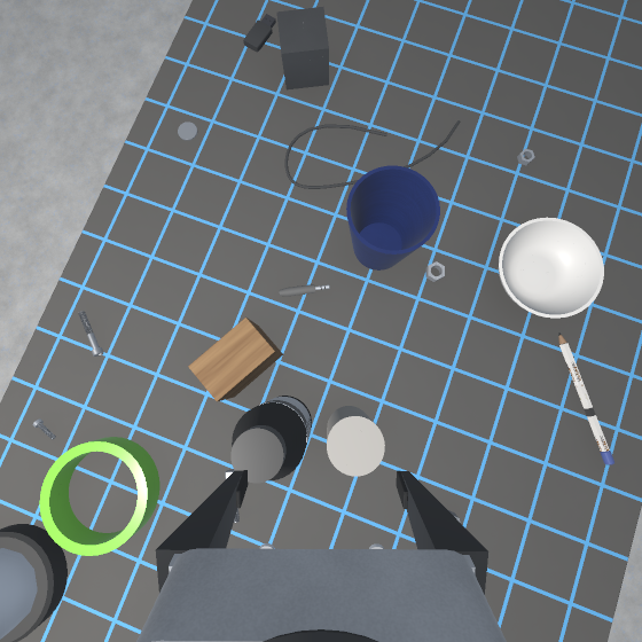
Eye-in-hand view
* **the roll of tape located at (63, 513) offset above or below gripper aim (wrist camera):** Down by 120 millimetres
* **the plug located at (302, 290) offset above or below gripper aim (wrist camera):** Up by 70 millimetres
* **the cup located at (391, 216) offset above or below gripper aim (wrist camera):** Up by 140 millimetres
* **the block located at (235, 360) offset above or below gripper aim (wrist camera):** Up by 21 millimetres
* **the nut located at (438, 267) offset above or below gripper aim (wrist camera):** Up by 92 millimetres
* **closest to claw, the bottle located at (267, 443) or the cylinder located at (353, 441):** The bottle
